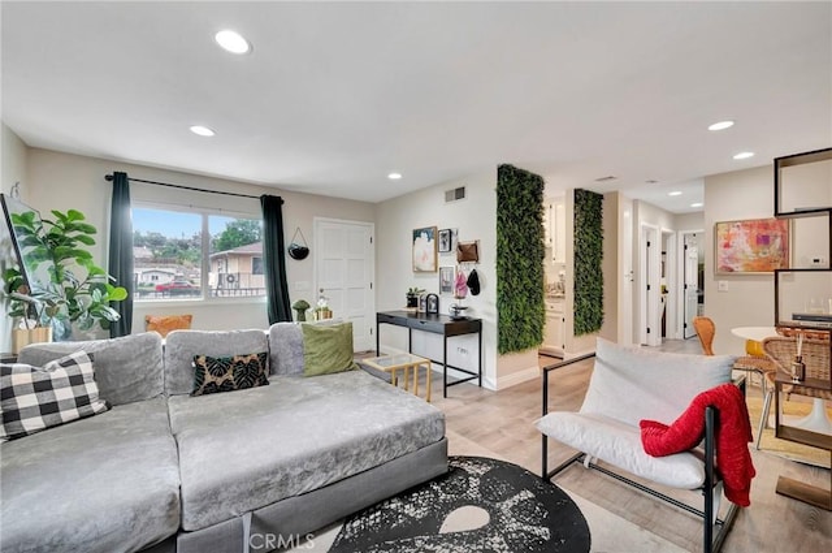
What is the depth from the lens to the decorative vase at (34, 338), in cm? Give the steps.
Opposite edges: (12, 341), (52, 339)
Real size across the line of sight ≈ 29.7 cm
Apparent size = √((52 - 12)² + (341 - 339)²) = 40 px
Focal length ≈ 350 px
Depth = focal length × real size / apparent size = 350 × 29.7 / 40 = 259.9 cm
